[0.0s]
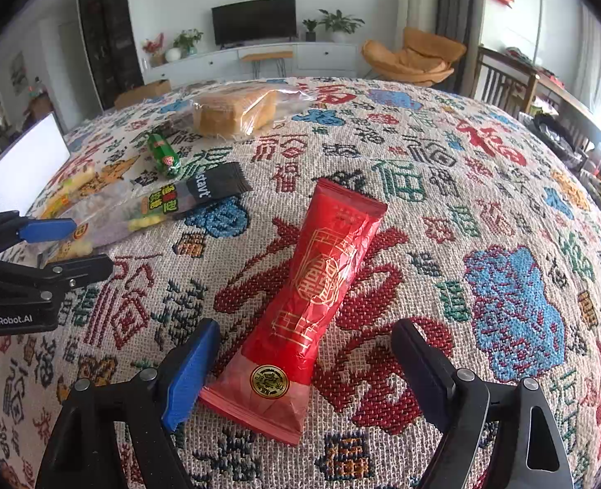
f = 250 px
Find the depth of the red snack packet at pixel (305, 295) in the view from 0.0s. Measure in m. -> 0.104 m
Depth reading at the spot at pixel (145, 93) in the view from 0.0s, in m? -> 1.956 m
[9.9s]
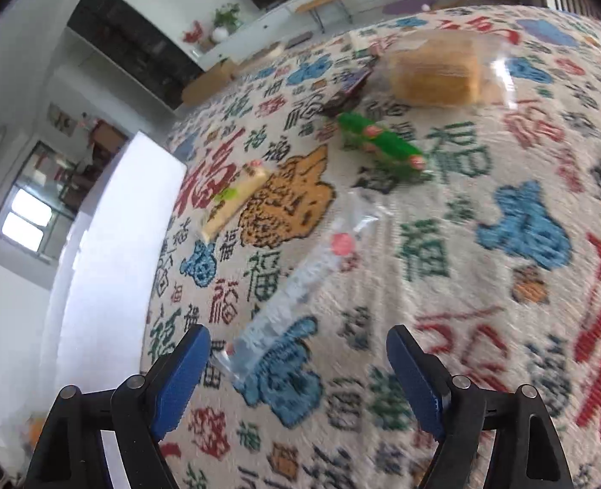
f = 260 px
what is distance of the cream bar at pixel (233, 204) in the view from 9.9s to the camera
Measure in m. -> 0.228 m
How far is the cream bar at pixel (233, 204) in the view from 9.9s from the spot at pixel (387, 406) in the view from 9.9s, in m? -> 0.197 m
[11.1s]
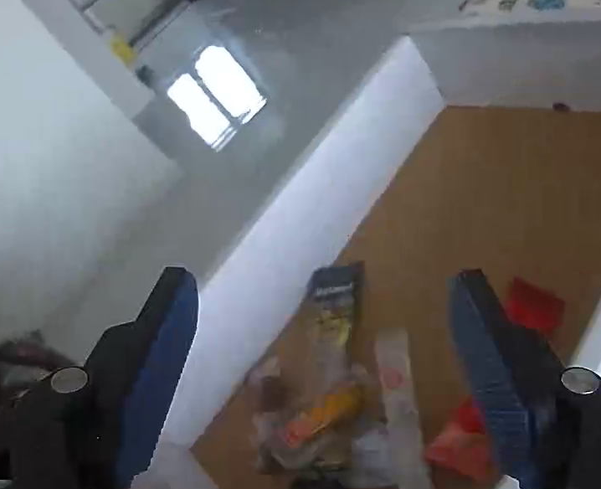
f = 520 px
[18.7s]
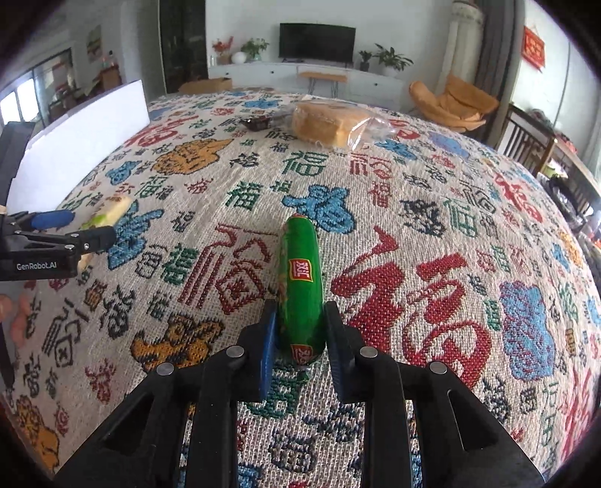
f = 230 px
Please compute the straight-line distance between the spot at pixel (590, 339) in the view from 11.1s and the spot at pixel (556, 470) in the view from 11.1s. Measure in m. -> 0.162 m
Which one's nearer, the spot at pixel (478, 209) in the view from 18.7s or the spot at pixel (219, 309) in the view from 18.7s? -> the spot at pixel (219, 309) in the view from 18.7s
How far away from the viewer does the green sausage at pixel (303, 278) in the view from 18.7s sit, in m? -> 0.115 m
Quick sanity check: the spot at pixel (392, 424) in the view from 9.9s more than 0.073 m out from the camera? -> yes
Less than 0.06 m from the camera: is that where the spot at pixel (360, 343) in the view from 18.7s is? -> no
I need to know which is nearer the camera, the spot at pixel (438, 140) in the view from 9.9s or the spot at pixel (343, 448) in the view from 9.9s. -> the spot at pixel (343, 448) in the view from 9.9s
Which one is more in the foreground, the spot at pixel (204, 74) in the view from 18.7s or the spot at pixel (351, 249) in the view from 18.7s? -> the spot at pixel (351, 249) in the view from 18.7s
